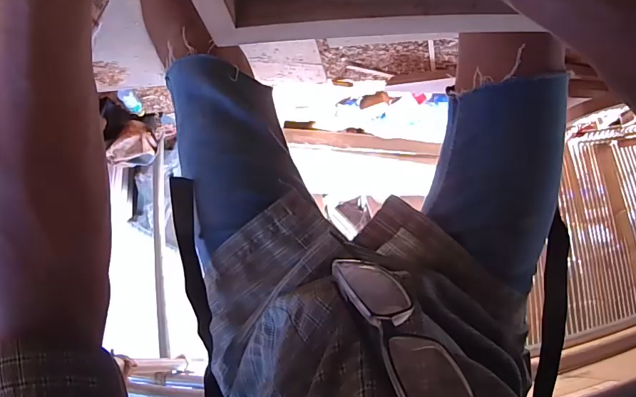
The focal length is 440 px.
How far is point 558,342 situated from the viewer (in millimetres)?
352

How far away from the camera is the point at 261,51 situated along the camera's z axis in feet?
3.62

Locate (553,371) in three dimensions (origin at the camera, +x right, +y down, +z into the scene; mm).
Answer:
(222, 172, 350)

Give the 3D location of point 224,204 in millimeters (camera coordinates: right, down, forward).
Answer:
(-86, 6, 401)

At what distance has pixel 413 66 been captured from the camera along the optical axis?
1201 millimetres

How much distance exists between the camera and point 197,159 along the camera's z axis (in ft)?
1.36

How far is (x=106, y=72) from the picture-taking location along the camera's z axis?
117.4 cm

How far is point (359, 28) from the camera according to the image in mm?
256

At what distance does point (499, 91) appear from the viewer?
32.1cm

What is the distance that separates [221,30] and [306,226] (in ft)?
0.66

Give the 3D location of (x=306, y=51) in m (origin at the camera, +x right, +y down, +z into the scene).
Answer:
(-0.028, -0.381, 1.096)

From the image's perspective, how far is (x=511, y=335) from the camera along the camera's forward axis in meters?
0.37

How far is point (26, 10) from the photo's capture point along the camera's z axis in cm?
10.8
